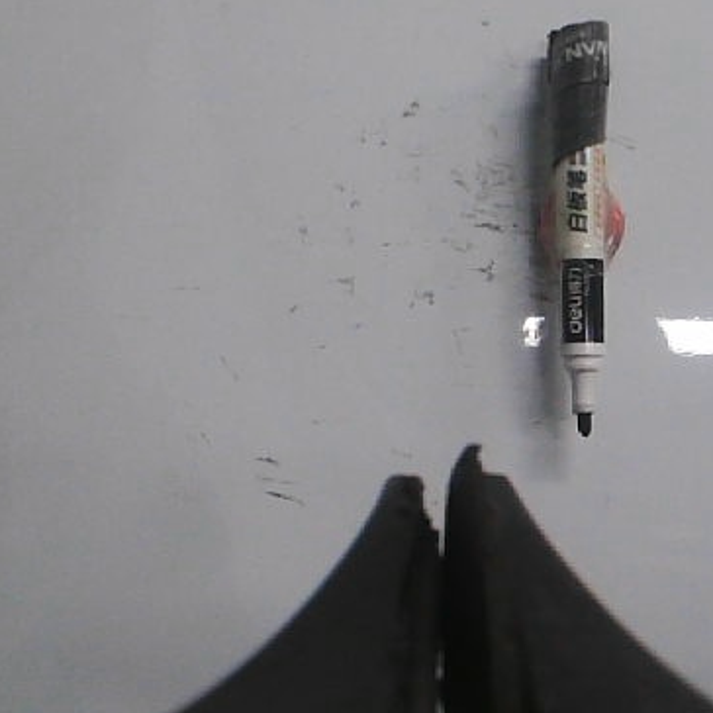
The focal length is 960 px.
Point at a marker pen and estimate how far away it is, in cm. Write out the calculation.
Pixel: (588, 222)
Endpoints: (583, 24), (588, 433)
Size in pixels = √((588 − 583)² + (433 − 24)²) = 409 px
Physical size ≈ 13.9 cm
Depth = focal length × physical size / size in pixels = 960 × 13.9 / 409 = 32.6 cm
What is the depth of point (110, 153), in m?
0.35
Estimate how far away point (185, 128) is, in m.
0.35
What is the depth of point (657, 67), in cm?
35.2
